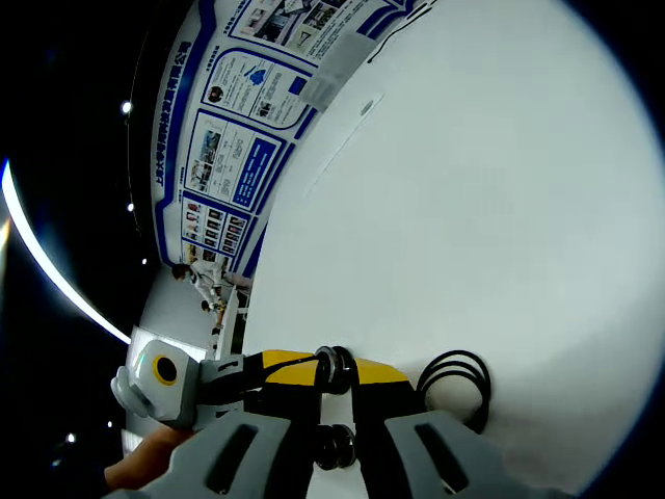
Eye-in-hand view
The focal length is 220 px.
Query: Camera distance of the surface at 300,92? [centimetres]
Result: ~155.7 centimetres
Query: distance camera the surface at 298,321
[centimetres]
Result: ~29.0 centimetres
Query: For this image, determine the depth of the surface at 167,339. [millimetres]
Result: ~2791 millimetres
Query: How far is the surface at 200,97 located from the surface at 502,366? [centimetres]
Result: ~252.7 centimetres
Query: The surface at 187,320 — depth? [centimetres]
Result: ~313.8 centimetres
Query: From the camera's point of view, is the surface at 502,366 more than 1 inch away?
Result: yep
